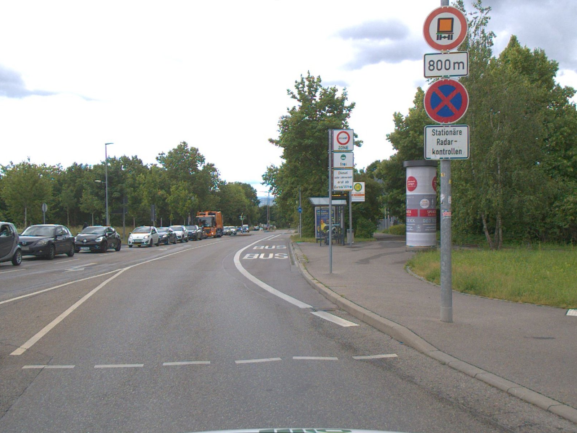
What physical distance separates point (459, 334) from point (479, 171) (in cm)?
1725

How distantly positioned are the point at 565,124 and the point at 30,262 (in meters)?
28.6

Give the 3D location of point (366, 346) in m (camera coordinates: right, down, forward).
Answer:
(0.98, 1.55, 7.31)

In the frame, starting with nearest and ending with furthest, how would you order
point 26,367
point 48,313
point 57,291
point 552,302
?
point 26,367, point 48,313, point 552,302, point 57,291

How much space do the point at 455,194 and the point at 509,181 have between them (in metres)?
2.07

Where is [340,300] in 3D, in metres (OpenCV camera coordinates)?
(0.95, 1.46, 10.61)

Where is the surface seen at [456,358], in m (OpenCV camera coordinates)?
(1.87, 1.50, 6.55)

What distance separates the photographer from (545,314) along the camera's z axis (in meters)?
9.73

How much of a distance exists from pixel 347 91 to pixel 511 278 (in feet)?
102

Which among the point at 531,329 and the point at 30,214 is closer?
the point at 531,329

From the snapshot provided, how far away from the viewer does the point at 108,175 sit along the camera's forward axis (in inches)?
1977

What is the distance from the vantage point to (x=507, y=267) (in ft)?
50.1

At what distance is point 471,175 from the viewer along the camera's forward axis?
2392 centimetres

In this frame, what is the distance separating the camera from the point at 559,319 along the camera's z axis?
915 centimetres

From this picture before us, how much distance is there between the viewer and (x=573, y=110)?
33179 millimetres

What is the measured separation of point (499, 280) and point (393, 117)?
33351 mm

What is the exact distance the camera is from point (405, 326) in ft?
25.9

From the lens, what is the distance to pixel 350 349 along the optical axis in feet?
23.5

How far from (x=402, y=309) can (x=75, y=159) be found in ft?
244

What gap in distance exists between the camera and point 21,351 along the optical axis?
275 inches

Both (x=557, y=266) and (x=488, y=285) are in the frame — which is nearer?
(x=488, y=285)

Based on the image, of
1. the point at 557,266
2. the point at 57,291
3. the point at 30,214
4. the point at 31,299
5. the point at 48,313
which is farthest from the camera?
the point at 30,214

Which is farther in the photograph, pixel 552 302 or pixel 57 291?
pixel 57 291
